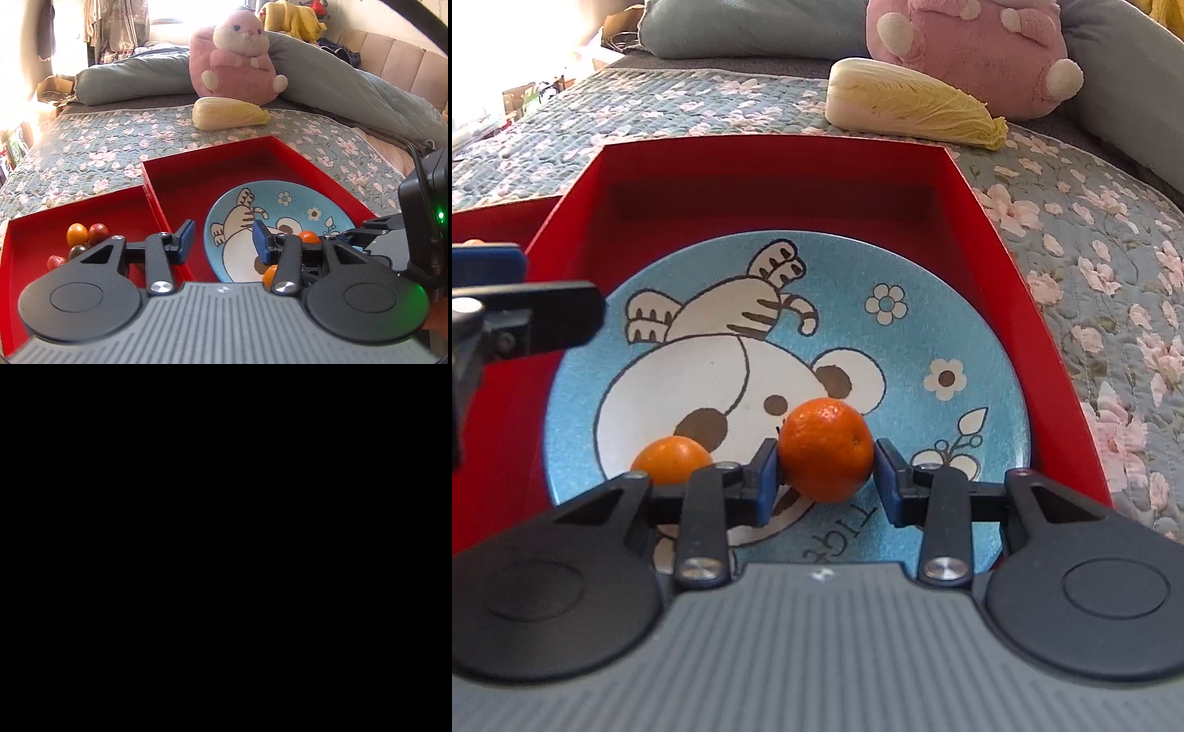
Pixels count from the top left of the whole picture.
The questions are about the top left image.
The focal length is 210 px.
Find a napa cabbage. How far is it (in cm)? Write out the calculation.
Pixel: (230, 117)
Endpoints: (230, 98), (231, 128)
Apparent size = sqrt((231 - 230)^2 + (128 - 98)^2) = 30 px
Actual size: about 7.3 cm
Distance from the camera = focal length * actual size / apparent size = 210 * 7.3 / 30 = 51.1 cm
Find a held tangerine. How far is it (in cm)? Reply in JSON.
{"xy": [309, 236], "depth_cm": 21.8}
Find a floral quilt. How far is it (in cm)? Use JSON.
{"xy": [112, 146], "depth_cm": 41.2}
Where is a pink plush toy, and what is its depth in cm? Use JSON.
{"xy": [235, 61], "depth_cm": 56.7}
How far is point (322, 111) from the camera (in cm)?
71.8
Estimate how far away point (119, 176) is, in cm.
33.8
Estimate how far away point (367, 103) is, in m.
0.62
